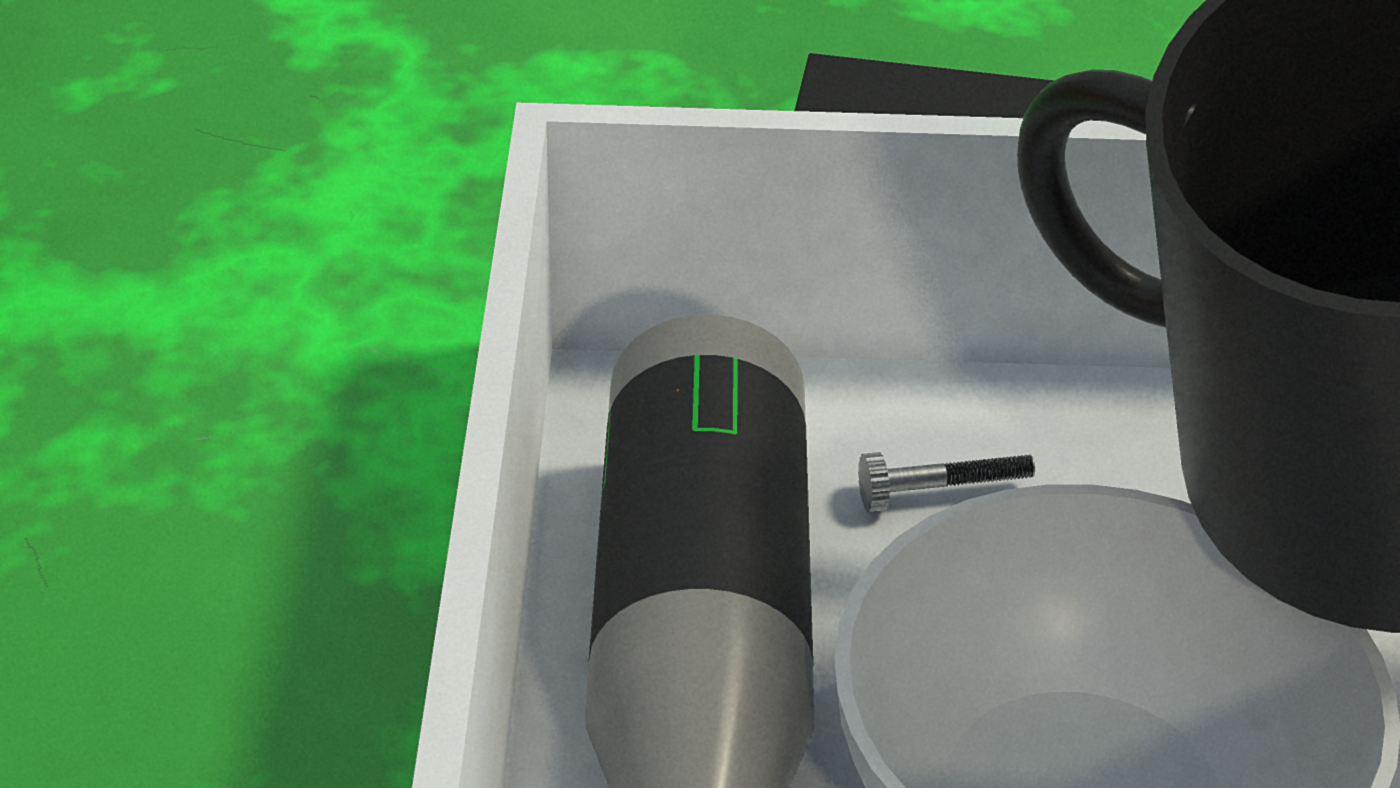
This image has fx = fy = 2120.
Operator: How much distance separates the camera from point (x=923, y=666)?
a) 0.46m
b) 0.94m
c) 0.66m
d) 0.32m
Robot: a
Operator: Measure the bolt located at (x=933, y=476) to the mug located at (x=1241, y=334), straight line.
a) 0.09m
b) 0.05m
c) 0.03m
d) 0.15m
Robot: d
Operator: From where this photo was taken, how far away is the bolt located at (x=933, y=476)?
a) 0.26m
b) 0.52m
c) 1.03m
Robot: b
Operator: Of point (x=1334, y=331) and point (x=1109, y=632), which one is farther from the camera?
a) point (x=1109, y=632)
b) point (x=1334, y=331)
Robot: a
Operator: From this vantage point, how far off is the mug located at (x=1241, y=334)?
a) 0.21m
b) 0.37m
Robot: b
